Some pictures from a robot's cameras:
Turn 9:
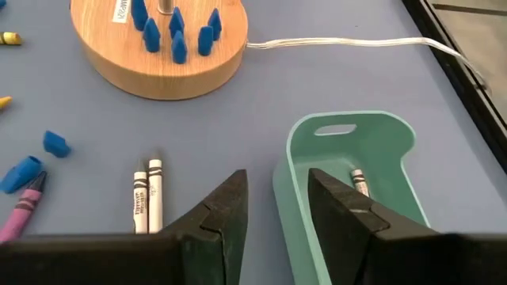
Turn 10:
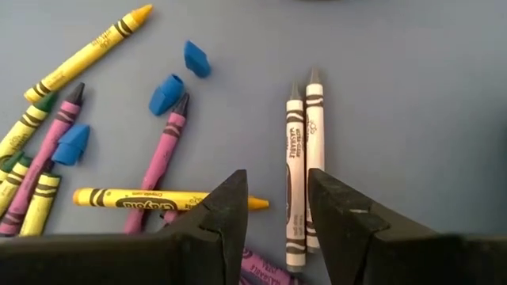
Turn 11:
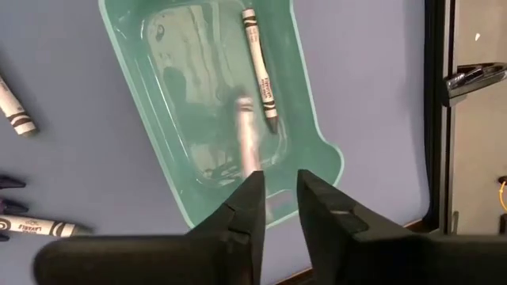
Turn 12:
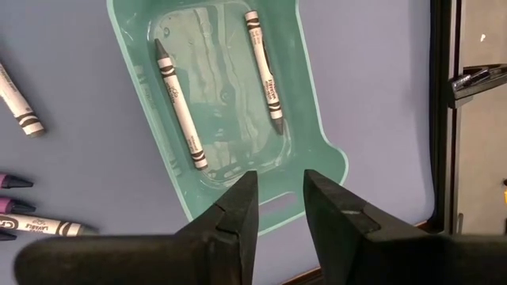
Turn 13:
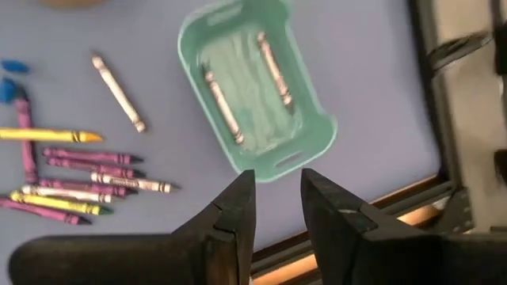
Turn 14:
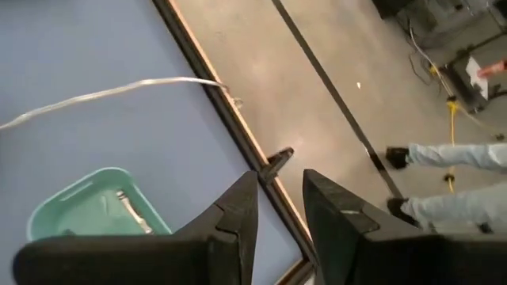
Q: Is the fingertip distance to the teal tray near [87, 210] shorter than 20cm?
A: no
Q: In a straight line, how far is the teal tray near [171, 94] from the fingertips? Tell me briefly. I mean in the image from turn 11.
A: It measures 10.7cm.
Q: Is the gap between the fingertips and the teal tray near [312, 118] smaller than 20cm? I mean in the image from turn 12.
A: yes
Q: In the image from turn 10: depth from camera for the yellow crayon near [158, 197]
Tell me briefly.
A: About 12.9cm.
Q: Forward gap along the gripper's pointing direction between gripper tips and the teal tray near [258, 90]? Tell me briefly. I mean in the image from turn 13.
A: 19.0cm in the pointing direction.
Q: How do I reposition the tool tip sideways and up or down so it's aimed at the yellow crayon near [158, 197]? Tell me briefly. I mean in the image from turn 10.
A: Roughly 5.7cm left and 1.5cm down.
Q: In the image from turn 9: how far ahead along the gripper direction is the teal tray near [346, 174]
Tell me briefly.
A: Approximately 10.4cm.
